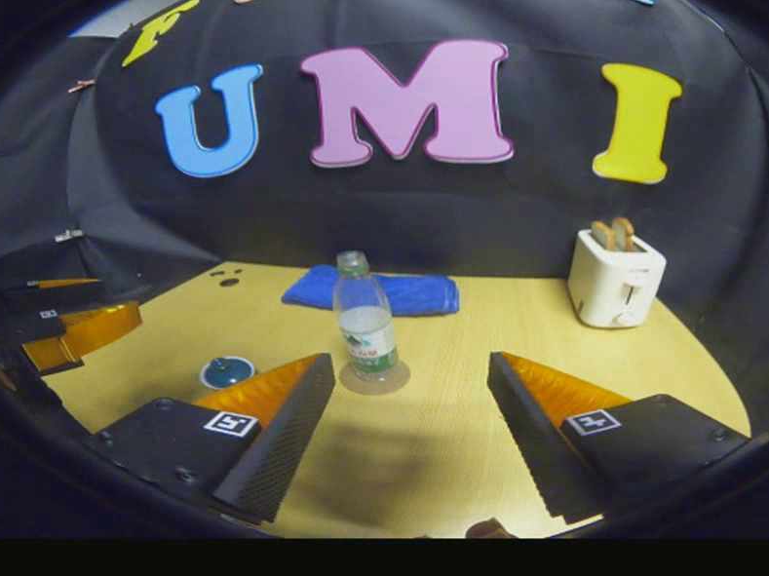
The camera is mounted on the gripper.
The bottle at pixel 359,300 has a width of 59 mm.
